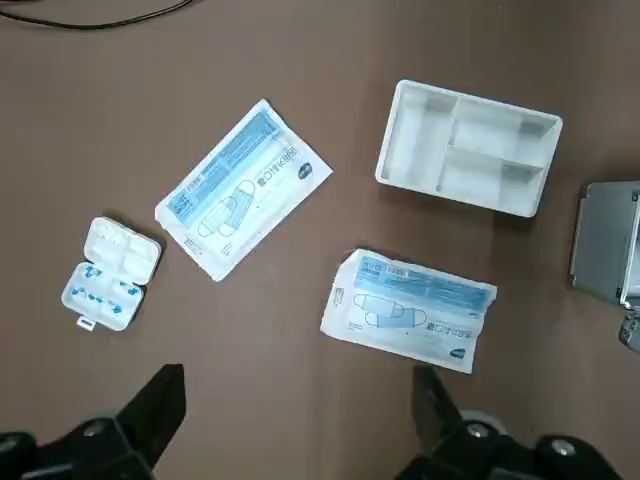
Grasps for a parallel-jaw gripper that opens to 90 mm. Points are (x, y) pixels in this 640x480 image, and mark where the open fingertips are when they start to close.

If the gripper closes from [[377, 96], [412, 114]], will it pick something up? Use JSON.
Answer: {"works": true}

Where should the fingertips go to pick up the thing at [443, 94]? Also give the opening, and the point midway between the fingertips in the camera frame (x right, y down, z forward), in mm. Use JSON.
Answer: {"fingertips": [[474, 166], [485, 140]], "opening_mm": 40, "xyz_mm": [232, -135, 567]}

